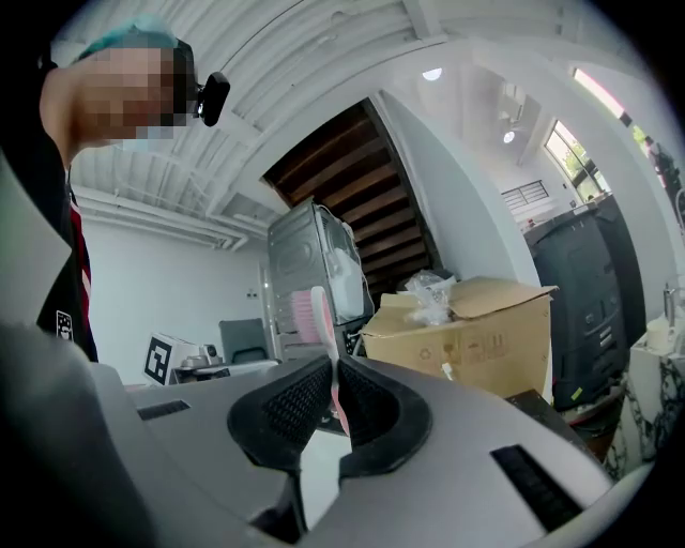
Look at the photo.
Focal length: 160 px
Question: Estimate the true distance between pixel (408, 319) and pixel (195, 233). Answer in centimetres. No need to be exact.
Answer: Around 269 centimetres, point to point.

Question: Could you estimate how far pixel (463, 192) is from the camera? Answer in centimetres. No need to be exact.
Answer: Its depth is about 64 centimetres.

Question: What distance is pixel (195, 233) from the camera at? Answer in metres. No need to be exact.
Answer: 1.77 metres or so.

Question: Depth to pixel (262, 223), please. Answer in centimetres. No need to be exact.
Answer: 203 centimetres from the camera.

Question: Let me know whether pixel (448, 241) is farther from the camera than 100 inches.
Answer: no

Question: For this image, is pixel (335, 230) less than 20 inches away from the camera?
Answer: no

